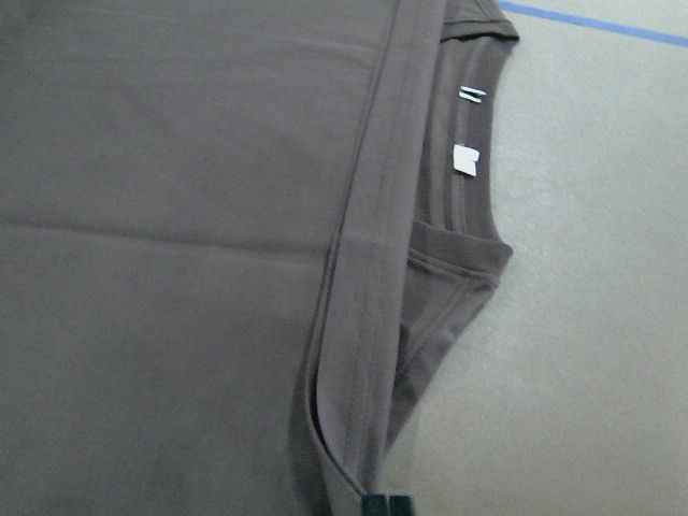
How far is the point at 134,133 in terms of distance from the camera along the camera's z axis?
265 mm

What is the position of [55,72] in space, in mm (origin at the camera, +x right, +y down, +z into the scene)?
(-168, -106, 287)

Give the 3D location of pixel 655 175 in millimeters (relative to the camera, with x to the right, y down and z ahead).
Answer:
(171, -44, 273)

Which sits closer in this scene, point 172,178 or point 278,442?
point 278,442

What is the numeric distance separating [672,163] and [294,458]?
0.258 meters

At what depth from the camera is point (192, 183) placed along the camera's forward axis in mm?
250

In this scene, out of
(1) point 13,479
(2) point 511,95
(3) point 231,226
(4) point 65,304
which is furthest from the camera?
(2) point 511,95

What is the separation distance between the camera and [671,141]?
0.947ft

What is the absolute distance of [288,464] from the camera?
183 mm

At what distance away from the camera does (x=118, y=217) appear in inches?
9.29

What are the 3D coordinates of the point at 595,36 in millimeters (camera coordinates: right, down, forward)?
(171, -151, 339)

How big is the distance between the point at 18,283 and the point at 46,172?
0.063 m

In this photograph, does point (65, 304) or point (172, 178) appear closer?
point (65, 304)

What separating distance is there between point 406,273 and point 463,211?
48 mm

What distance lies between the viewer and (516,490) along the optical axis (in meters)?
0.184

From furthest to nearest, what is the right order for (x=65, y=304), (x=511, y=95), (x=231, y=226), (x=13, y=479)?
(x=511, y=95), (x=231, y=226), (x=65, y=304), (x=13, y=479)

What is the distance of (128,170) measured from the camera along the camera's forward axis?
0.252 meters

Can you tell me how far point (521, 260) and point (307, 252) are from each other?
4.03 inches

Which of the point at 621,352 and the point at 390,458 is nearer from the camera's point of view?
the point at 390,458

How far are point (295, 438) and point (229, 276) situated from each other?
76 mm

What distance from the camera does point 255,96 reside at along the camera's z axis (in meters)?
0.286

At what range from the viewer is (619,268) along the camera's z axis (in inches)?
9.43

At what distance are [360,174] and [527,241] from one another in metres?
0.090
